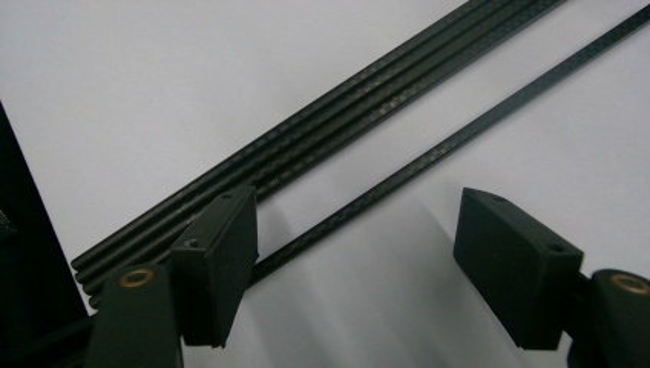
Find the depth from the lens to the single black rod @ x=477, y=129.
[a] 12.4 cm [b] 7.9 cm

a

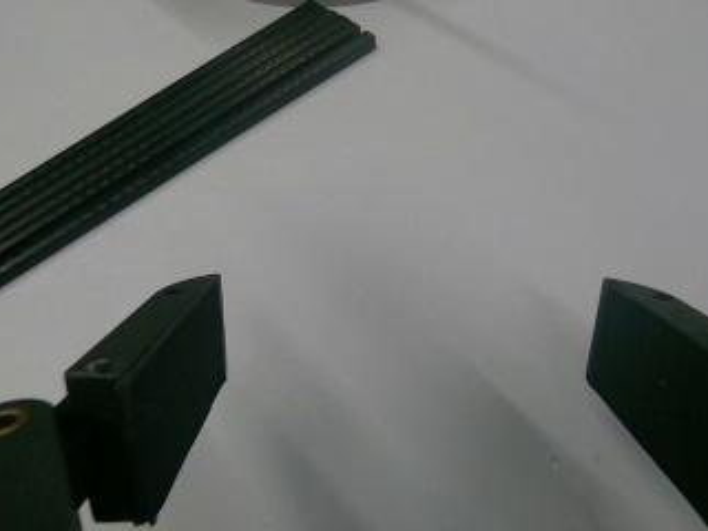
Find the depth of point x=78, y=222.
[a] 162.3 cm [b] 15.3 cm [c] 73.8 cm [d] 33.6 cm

b

